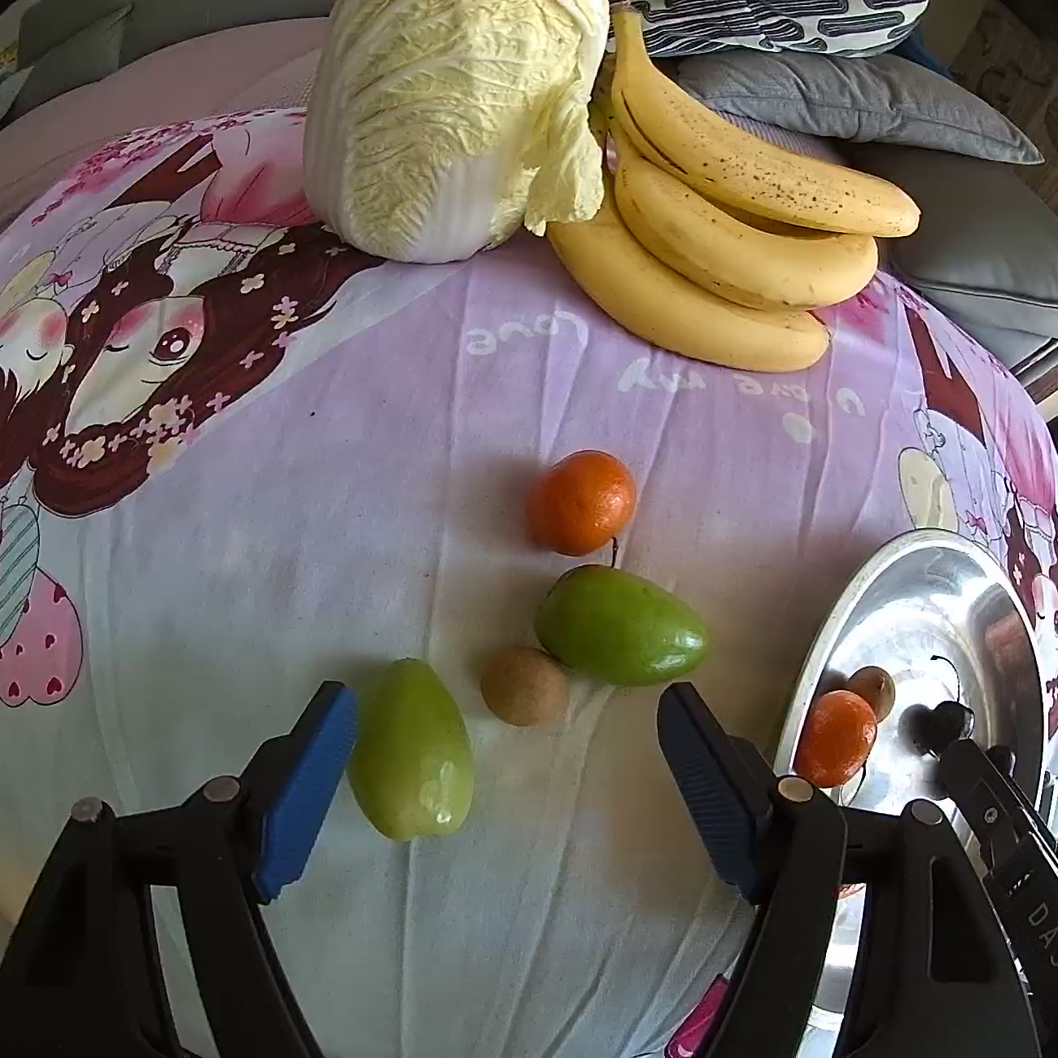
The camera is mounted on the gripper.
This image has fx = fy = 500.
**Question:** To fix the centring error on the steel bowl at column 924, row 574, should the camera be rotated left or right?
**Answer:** Right.

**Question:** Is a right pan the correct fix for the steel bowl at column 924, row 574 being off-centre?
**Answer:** Yes.

